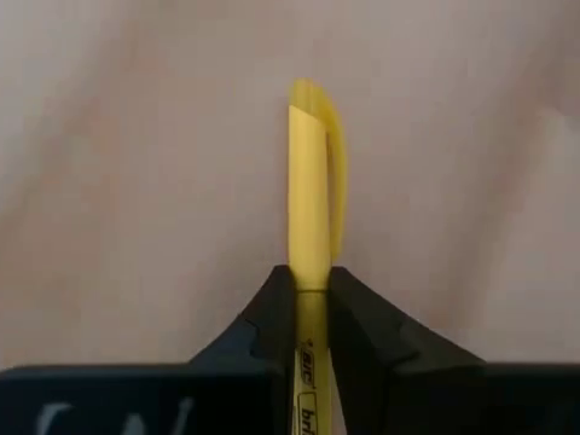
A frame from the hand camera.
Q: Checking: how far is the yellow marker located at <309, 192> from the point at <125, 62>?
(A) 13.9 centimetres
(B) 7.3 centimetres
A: (B) 7.3 centimetres
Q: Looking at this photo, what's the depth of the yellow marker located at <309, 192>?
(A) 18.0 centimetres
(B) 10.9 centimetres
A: (B) 10.9 centimetres
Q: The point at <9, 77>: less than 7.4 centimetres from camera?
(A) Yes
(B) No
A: (B) No
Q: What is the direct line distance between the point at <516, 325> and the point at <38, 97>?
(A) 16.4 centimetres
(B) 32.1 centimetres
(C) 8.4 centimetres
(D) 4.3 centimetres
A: (A) 16.4 centimetres
